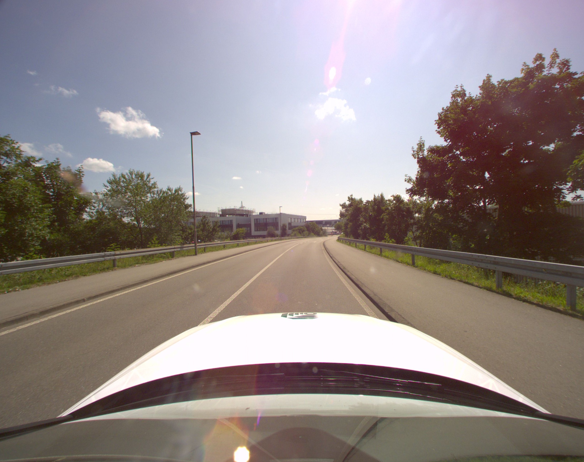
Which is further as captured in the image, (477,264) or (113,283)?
(113,283)

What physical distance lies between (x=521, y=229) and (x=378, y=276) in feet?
32.5

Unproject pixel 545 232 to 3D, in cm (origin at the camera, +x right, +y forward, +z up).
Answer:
(1048, 920, -12)

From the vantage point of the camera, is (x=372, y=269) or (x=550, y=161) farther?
(x=550, y=161)

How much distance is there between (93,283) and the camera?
6.43 m

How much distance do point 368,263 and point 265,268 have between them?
4495 mm

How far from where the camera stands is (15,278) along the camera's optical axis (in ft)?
20.9

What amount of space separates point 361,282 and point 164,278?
645 cm

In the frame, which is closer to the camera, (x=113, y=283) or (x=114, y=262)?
(x=113, y=283)

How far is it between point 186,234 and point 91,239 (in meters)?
7.37

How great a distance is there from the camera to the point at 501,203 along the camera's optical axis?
10.5 meters

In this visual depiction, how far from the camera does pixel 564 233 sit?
27.7 feet

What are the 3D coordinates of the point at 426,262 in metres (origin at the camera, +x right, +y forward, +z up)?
(5.27, 8.83, -1.29)

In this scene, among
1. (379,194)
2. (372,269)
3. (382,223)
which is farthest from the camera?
(379,194)

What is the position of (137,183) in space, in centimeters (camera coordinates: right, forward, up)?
(-1105, 1524, 317)

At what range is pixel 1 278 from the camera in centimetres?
605

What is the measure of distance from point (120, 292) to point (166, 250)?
6.97 metres

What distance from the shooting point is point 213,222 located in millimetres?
25488

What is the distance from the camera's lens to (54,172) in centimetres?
1164

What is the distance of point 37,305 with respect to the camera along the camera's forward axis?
14.9 feet

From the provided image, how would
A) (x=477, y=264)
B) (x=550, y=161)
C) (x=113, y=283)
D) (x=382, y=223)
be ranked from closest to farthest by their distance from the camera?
1. (x=477, y=264)
2. (x=113, y=283)
3. (x=550, y=161)
4. (x=382, y=223)

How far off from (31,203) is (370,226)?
81.0 feet

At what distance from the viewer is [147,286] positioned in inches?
252
